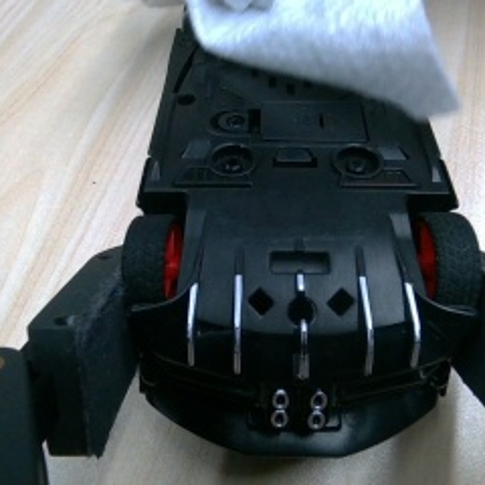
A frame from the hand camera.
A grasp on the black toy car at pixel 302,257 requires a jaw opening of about 61 mm.
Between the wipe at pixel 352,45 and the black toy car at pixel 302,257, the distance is 54 mm.
